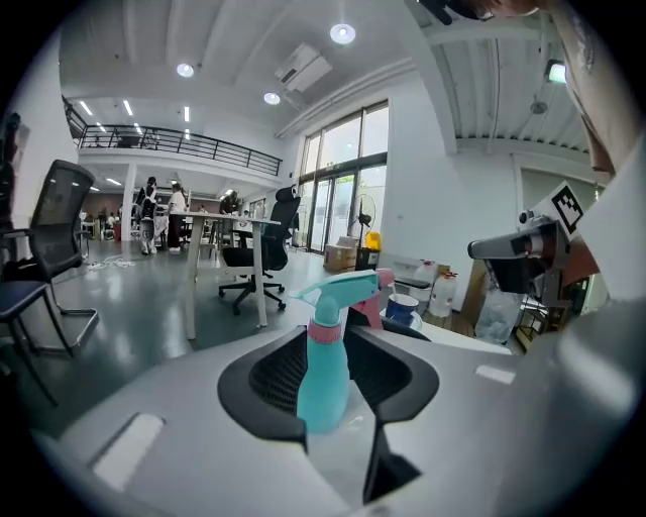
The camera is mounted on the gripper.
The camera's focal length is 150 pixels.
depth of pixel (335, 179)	4.1m
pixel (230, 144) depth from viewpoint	4.1m
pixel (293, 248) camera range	5.2m
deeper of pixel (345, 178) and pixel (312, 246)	Pixel (312, 246)
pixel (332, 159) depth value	4.2m
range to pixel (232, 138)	4.1m
